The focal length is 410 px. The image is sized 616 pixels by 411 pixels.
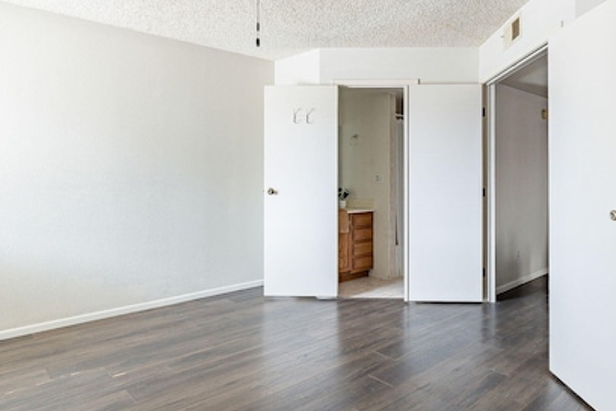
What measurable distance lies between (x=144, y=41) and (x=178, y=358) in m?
2.58

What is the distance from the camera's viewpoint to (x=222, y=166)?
13.4ft

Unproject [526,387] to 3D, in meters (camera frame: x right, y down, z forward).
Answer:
(1.17, 0.97, 2.25)

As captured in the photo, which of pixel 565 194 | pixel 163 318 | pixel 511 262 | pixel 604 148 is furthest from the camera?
pixel 511 262

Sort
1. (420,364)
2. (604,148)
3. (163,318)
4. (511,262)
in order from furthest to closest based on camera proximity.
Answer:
(511,262), (163,318), (420,364), (604,148)

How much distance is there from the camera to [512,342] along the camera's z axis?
285cm

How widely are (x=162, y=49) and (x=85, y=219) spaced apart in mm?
1600

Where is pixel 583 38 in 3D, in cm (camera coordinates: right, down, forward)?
(137, -83, 191)

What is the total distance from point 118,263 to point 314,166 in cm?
188

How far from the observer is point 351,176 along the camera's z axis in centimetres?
484

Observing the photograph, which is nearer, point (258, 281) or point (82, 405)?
point (82, 405)

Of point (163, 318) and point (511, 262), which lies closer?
point (163, 318)

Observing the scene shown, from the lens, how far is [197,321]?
339cm

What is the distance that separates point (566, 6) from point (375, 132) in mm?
2567

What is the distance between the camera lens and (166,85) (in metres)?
3.66

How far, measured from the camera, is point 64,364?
2662mm

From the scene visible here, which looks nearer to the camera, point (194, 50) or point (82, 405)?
point (82, 405)

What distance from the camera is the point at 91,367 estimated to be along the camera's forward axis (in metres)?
2.61

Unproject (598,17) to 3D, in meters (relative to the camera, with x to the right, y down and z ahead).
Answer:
(1.36, -0.88, 1.79)

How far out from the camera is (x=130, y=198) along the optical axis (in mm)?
3551

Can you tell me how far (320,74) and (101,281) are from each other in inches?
103

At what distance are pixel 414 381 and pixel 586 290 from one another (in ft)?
3.31

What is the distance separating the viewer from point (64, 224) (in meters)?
3.26
